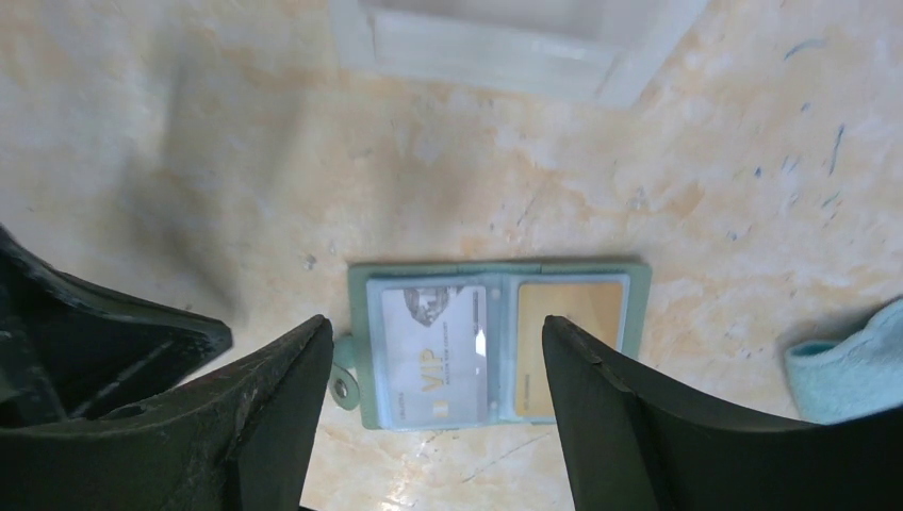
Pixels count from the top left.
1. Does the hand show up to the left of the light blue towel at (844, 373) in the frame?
yes
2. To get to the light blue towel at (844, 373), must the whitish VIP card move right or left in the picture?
right
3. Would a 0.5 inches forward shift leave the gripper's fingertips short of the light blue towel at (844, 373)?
yes
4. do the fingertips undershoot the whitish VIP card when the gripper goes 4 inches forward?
no
